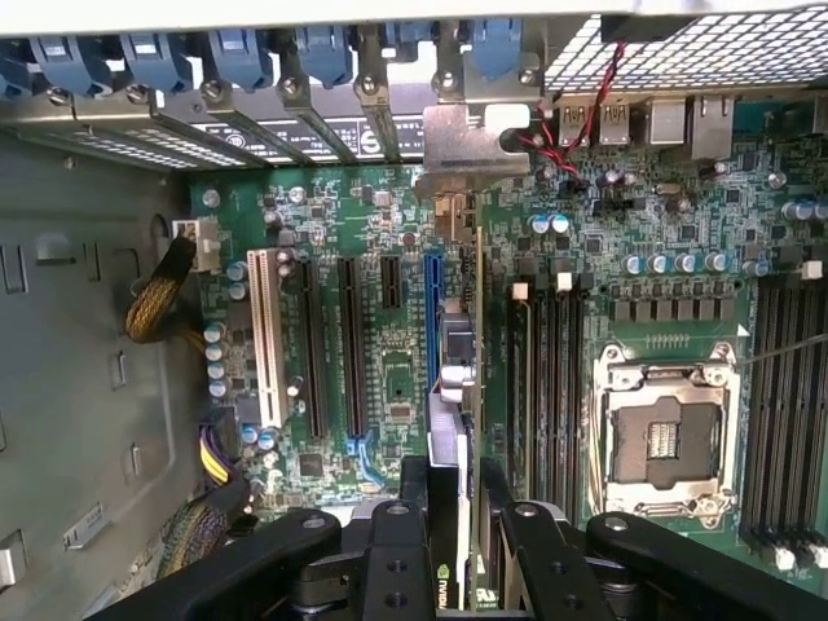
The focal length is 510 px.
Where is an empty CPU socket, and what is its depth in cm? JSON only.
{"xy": [668, 441], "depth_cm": 26.0}
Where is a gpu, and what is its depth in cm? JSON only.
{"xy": [454, 387], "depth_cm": 16.4}
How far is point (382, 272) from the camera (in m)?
0.24
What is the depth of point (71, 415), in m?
0.17
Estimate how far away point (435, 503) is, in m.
0.15
